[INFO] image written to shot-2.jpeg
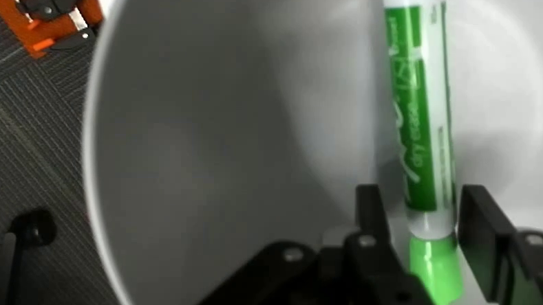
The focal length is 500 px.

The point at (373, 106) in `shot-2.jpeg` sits 170 mm from the camera.
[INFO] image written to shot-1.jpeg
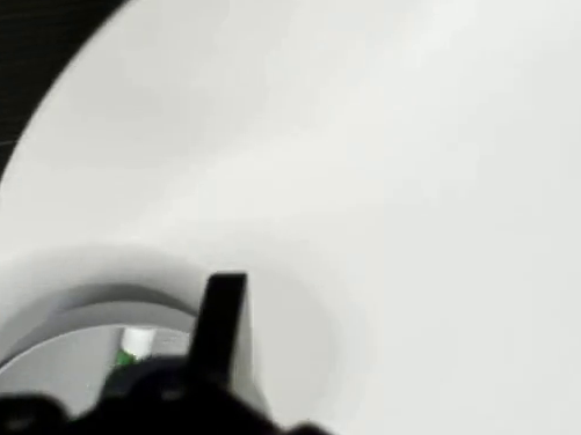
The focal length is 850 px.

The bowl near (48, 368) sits 513 mm from the camera.
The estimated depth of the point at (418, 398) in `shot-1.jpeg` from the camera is 581 mm.
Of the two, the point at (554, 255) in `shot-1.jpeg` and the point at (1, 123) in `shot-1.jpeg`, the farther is the point at (1, 123) in `shot-1.jpeg`.
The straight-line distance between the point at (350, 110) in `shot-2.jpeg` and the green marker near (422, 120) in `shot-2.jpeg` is 30 mm.
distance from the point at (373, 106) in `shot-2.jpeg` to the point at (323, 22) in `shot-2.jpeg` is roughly 33 mm
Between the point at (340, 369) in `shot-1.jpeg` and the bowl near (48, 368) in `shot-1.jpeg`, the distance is 184 mm.
